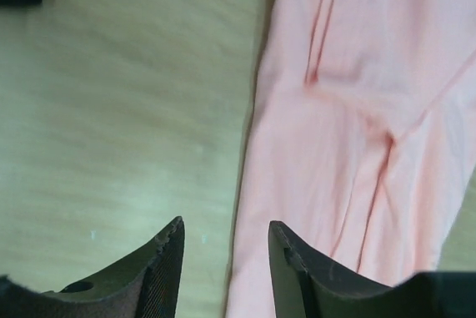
please estimate depth for the pink cloth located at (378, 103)
(A) 0.390 m
(B) 0.260 m
Answer: (B) 0.260 m
